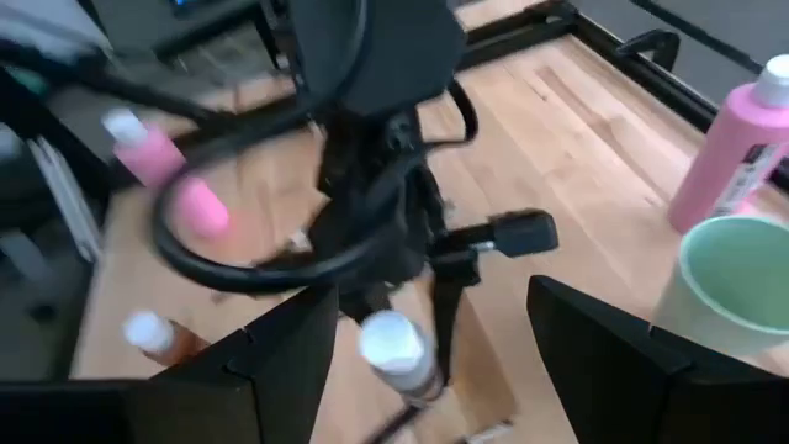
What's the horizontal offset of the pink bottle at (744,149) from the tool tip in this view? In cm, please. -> 23.6 centimetres right
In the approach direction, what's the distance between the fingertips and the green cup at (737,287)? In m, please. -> about 0.162 metres
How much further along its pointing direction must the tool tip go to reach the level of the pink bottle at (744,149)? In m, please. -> about 0.191 metres
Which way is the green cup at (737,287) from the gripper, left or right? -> right
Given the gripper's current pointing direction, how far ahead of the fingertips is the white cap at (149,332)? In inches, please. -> about 6.4 inches
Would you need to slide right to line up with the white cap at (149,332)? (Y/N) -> N
